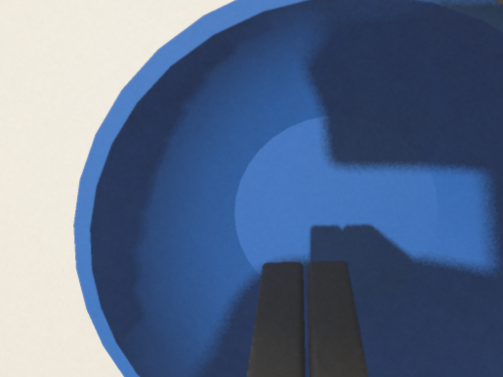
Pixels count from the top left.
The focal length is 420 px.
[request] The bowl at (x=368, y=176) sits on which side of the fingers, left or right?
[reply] right
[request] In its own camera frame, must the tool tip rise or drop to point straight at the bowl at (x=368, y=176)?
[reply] up
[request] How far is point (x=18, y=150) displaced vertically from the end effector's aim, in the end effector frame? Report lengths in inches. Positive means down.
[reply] -0.7
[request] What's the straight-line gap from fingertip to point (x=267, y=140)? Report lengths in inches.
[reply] 1.6
